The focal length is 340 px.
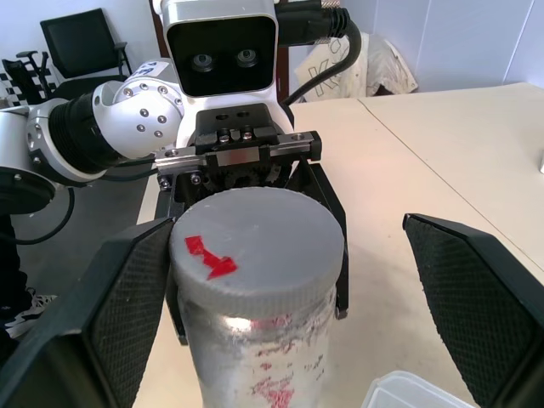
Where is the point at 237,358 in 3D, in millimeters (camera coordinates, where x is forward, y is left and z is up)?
(86, 8, -40)

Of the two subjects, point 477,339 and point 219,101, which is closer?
point 477,339

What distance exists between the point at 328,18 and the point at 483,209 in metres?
0.35

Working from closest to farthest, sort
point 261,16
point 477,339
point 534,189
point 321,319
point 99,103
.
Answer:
point 477,339 < point 321,319 < point 261,16 < point 99,103 < point 534,189

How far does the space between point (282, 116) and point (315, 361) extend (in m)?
0.12

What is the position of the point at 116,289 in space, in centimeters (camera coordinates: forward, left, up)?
(6.2, 2.8, -1.6)

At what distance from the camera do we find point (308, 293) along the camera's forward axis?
7.9 cm

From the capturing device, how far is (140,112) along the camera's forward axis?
0.24 m

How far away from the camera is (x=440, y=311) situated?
0.269 ft

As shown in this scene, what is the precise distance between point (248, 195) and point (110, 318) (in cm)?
5.7

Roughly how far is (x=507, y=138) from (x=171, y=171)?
23.78 inches

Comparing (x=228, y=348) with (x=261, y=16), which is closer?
(x=228, y=348)

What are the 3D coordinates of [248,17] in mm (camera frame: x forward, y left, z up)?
(124, 7, 69)

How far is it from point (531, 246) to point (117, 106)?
1.378 ft

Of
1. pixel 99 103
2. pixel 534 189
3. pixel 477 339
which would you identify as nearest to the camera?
pixel 477 339

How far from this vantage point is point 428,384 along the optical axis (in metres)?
0.22

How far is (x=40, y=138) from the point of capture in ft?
0.82

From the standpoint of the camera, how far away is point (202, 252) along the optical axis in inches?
3.41

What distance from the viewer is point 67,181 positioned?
27.7cm

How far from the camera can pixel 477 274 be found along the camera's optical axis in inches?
2.69

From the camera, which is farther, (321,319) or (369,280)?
(369,280)

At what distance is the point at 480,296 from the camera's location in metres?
0.07

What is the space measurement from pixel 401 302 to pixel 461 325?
0.802ft
